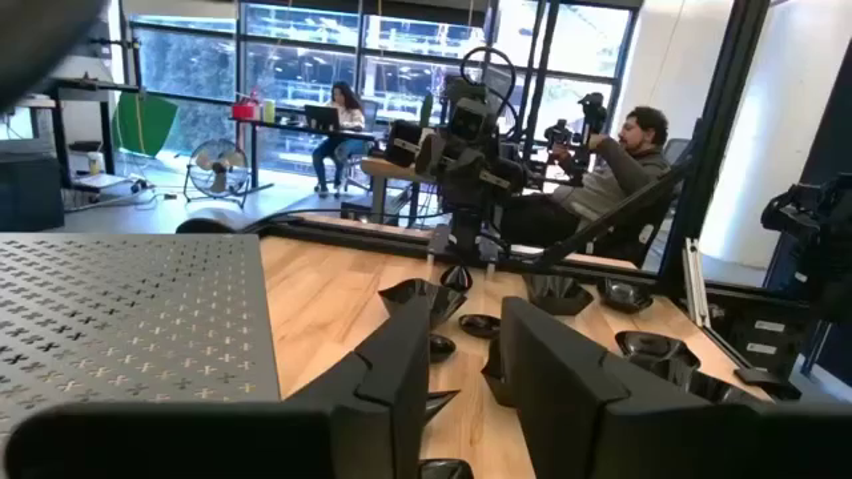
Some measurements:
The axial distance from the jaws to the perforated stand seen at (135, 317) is 9.6 cm.
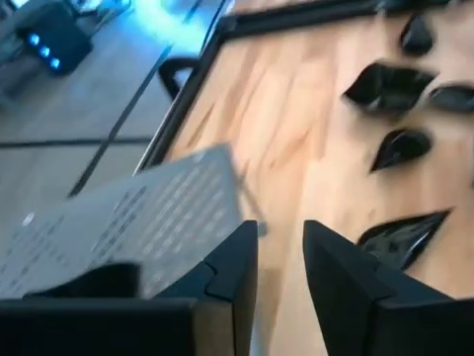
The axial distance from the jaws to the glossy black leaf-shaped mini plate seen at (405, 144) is 25.8 cm.
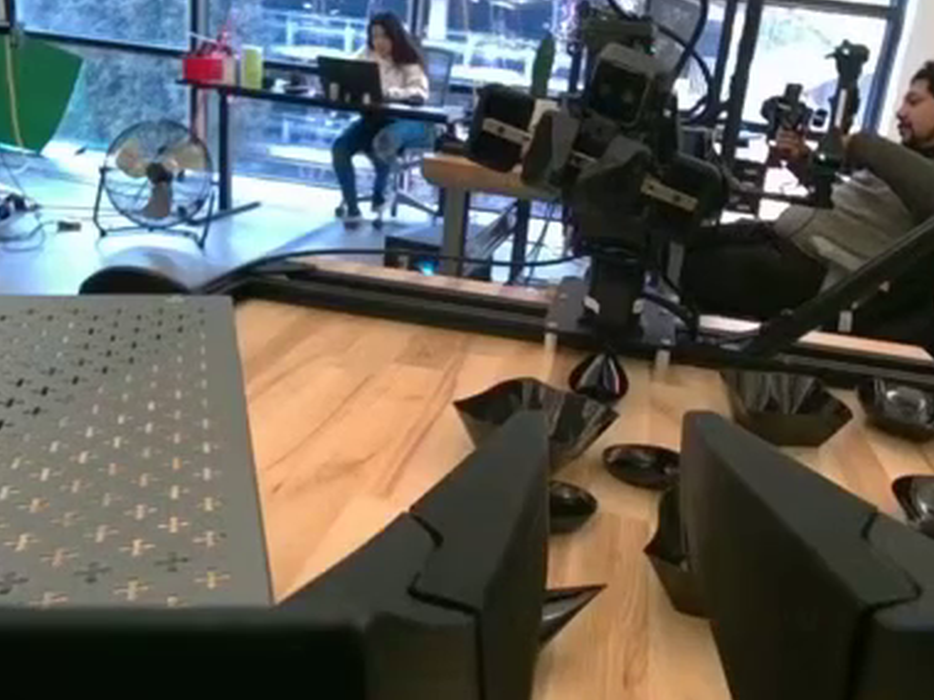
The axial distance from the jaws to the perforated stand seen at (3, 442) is 9.9 cm.
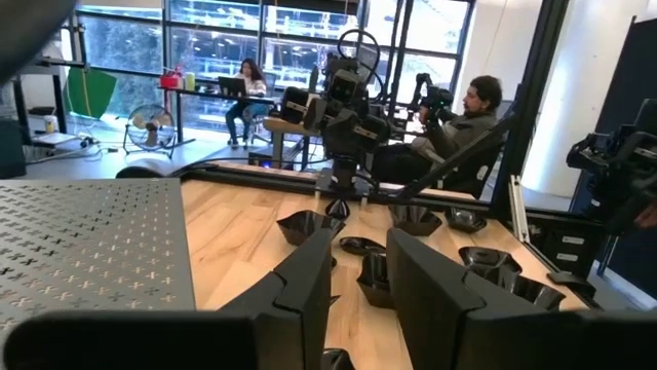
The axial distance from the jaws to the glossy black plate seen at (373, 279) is 25.2 cm.
